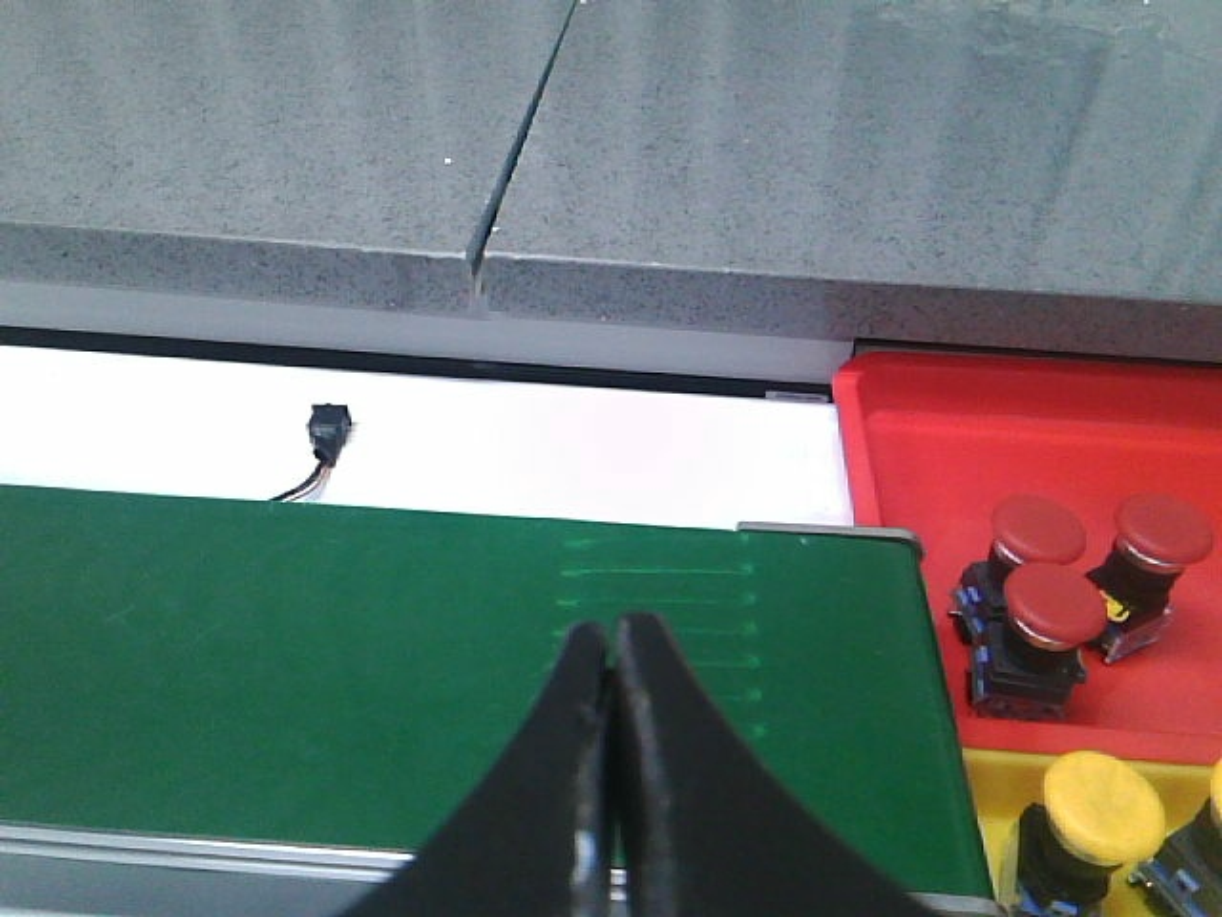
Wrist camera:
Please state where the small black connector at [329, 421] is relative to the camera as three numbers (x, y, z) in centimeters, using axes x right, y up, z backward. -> (-15.7, 0.9, -53.7)
